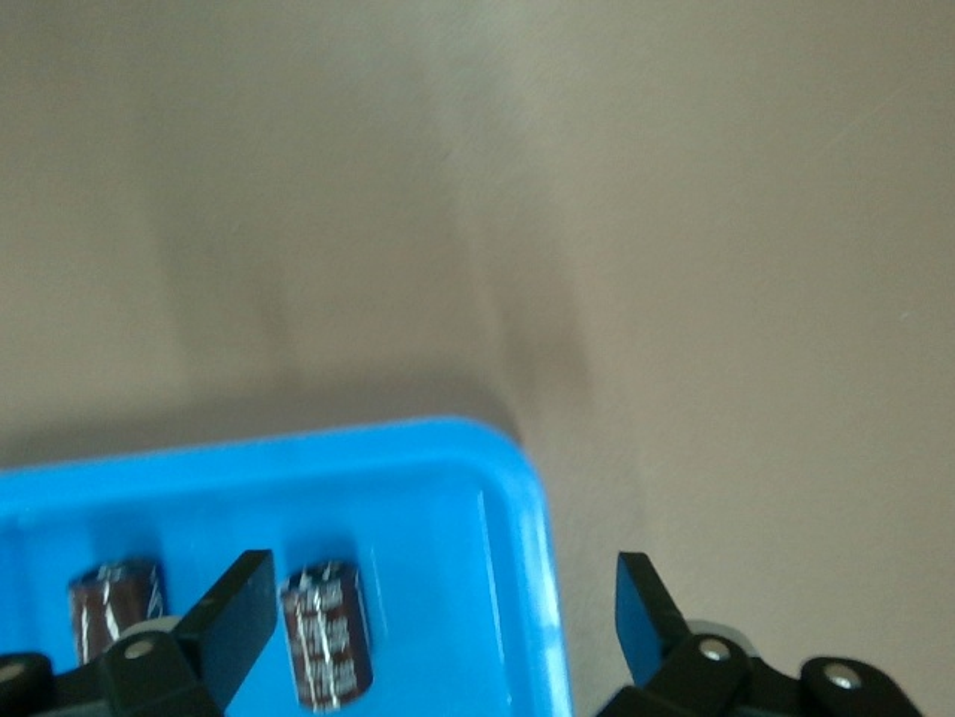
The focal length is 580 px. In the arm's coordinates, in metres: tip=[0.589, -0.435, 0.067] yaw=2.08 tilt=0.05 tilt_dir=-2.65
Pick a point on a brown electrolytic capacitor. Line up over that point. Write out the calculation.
Brown electrolytic capacitor: pixel (323, 608)
Spot straight below the gripper: (457, 510)
Gap right in the picture ~ -0.048 m
Gap up in the picture ~ -0.026 m
Picture right, in the arm's axes = (cos(yaw), sin(yaw)) = (cos(2.08), sin(2.08)) = (-0.487, 0.873)
Picture up, in the arm's axes = (-sin(yaw), cos(yaw)) = (-0.873, -0.487)
Move = gap right * picture right + gap up * picture up = -0.048 * (-0.487, 0.873) + (-0.026) * (-0.873, -0.487) = (0.046, -0.029) m
Goal = tip + move = (0.589, -0.435) + (0.046, -0.029) = (0.635, -0.464) m
Distance to move = sqrt(0.046**2 + (-0.029)**2) = 0.054 m
Lined up to begin with (within 0.02 m)? 0.054 >= 0.02, so no
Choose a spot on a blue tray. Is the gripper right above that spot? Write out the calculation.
Blue tray: pixel (433, 504)
Spot straight below the gripper: (457, 510)
Gap right in the picture ~ -0.010 m
Gap up in the picture ~ 0.003 m
Picture right, in the arm's axes = (cos(yaw), sin(yaw)) = (cos(2.08), sin(2.08)) = (-0.487, 0.873)
Picture up, in the arm's axes = (-sin(yaw), cos(yaw)) = (-0.873, -0.487)
Move = gap right * picture right + gap up * picture up = -0.010 * (-0.487, 0.873) + 0.003 * (-0.873, -0.487) = (0.002, -0.010) m
Goal = tip + move = (0.589, -0.435) + (0.002, -0.010) = (0.591, -0.445) m
Distance to move = sqrt(0.002**2 + (-0.010)**2) = 0.010 m
Lined up (within 0.02 m)? 0.010 < 0.02, so yes
